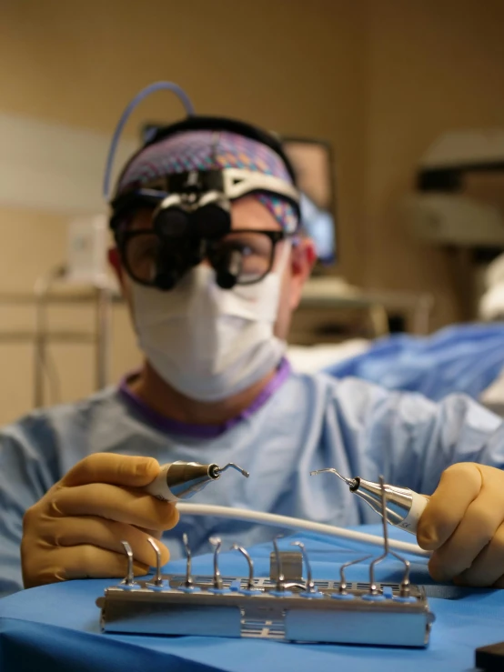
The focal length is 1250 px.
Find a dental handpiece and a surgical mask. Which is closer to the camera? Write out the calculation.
Dental handpiece: at (396, 500), depth ≈ 75.4 cm
Surgical mask: at (210, 332), depth ≈ 108.5 cm
Comparison: 75.4 < 108.5
Answer: dental handpiece
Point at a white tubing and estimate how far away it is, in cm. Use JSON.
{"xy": [295, 526], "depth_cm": 80.8}
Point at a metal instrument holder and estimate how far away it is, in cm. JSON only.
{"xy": [274, 602], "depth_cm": 67.8}
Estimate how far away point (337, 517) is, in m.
1.032
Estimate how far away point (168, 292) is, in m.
1.089
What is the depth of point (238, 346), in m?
1.107
